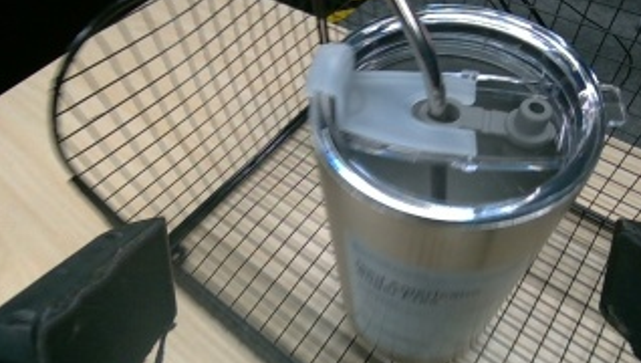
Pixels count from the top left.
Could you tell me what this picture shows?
A silver tumbler with a clear lid and a metal straw stands in a black wire basket on a light wooden surface, with dark gripper fingers at the edges of the view.
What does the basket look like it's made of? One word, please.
Metal
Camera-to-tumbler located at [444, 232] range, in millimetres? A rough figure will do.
130
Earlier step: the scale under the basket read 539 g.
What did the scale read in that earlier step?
The scale read 539 g.
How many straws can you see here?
Just one
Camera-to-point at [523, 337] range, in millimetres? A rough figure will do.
256
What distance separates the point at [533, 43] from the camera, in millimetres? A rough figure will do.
158
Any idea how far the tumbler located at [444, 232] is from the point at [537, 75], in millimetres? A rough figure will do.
73
